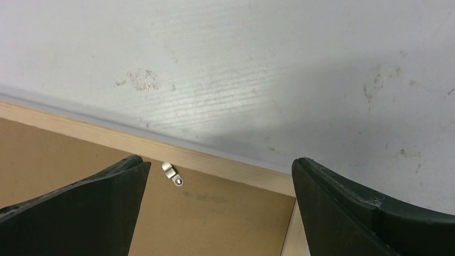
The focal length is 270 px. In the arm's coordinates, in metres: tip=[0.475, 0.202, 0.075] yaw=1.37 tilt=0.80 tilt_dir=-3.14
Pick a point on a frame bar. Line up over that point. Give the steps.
Frame bar: pixel (211, 158)
Going straight down, the gripper lands at: (235, 144)
Offset right in the image: about -0.016 m
Offset up in the image: about -0.008 m
Image right, in the arm's axes = (cos(yaw), sin(yaw)) = (cos(1.37), sin(1.37)) = (0.199, 0.980)
Image up, in the arm's axes = (-sin(yaw), cos(yaw)) = (-0.980, 0.199)
Move = offset right * image right + offset up * image up = -0.016 * (0.199, 0.980) + (-0.008) * (-0.980, 0.199) = (0.005, -0.017) m
Goal = tip + move = (0.475, 0.202) + (0.005, -0.017) = (0.480, 0.185) m
Length of the move = sqrt(0.005^2 + (-0.017)^2) = 0.018 m
Lined up already (within 0.02 m)? 0.018 < 0.02, so yes
